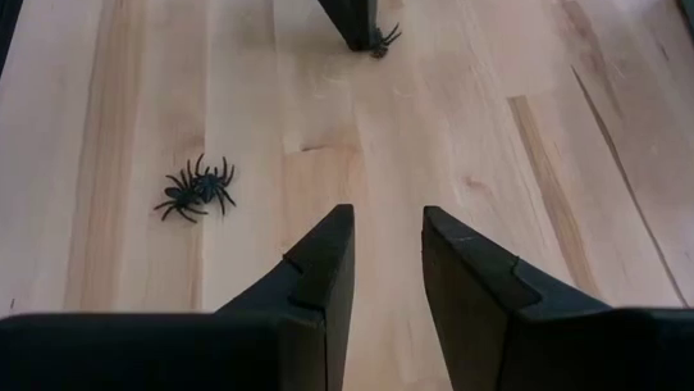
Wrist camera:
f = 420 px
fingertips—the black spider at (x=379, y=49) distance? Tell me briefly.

6.9 inches in a straight line.

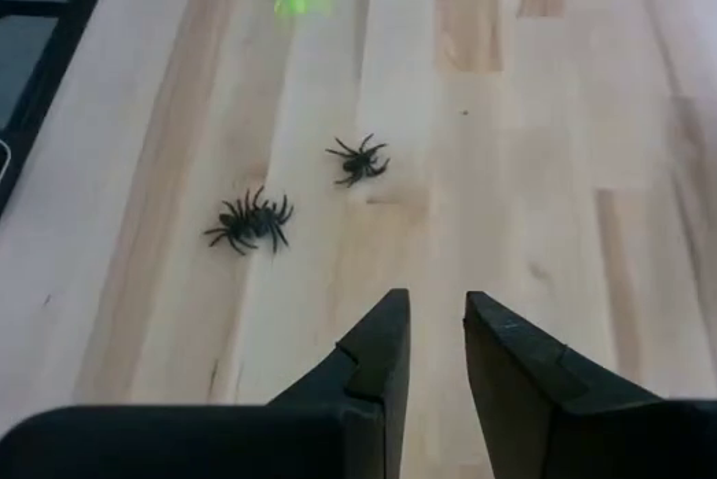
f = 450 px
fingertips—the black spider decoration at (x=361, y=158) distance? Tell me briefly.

6.1 inches in a straight line.

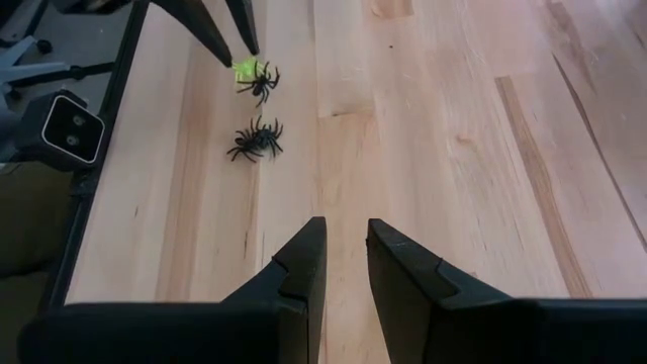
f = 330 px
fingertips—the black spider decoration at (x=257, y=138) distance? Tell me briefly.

6.4 inches in a straight line.

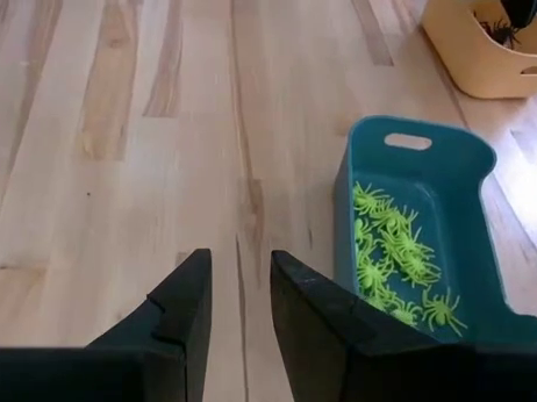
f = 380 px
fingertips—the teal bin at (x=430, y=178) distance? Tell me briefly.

9.8 inches in a straight line.

